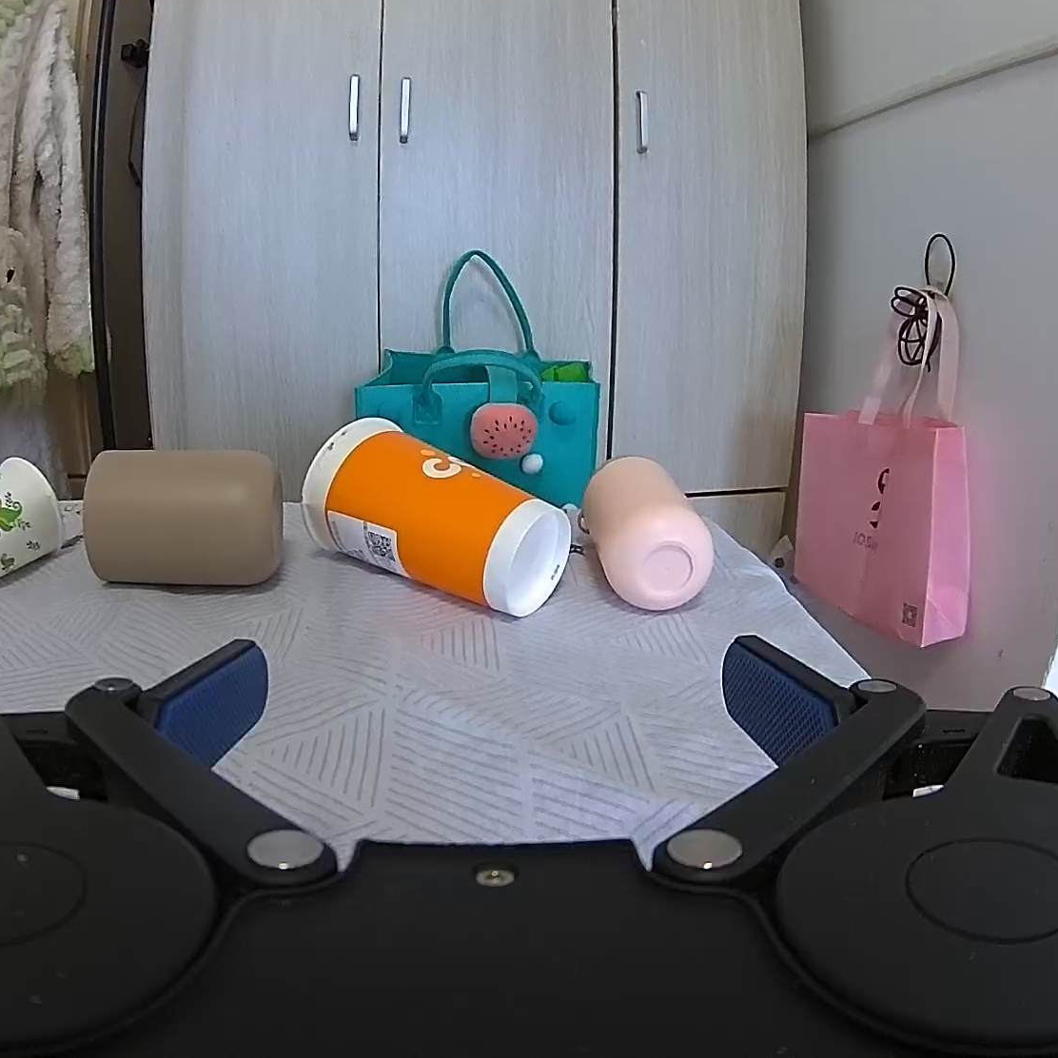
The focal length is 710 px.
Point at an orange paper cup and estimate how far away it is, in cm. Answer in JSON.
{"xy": [385, 497], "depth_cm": 37.0}
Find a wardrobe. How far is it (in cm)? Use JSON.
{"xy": [528, 42], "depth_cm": 89.8}
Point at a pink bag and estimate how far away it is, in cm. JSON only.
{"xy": [882, 523], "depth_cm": 79.9}
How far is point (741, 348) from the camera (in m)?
1.092
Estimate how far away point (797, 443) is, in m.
1.161
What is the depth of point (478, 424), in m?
0.823
